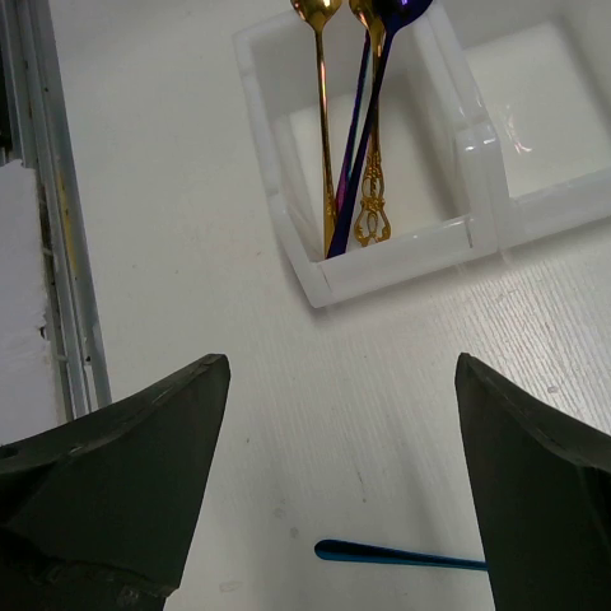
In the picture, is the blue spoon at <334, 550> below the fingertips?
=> yes
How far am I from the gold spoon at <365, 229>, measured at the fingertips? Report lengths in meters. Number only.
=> 0.202
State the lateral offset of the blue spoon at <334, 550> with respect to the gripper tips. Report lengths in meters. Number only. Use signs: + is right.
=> -0.010
